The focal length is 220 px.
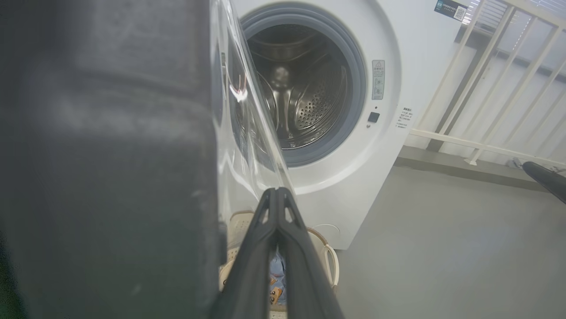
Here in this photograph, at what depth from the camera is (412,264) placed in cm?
73.2

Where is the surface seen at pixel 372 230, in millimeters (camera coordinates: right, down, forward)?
(352, 302, 848)

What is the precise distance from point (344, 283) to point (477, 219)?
88.8cm

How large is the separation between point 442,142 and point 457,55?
56.2cm

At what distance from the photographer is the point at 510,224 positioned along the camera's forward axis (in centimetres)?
105.0

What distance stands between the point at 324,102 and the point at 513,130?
1.431m

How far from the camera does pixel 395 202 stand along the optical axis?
1.050m

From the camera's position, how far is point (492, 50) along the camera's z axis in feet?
3.398

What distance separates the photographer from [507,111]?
115.9 cm

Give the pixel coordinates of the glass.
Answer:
(247,133)

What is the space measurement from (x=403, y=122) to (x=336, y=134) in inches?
5.88

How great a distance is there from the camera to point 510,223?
1.063m

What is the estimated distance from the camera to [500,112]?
1.182 meters

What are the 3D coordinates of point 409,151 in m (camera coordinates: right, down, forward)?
(0.866, -0.010, 1.484)

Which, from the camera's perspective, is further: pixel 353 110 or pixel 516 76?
pixel 516 76

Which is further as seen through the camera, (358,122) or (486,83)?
(486,83)

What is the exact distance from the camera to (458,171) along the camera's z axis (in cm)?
134.8

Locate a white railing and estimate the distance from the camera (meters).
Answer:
(487, 88), 1.150 meters

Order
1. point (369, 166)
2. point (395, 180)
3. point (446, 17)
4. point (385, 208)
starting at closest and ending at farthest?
point (446, 17) → point (369, 166) → point (385, 208) → point (395, 180)
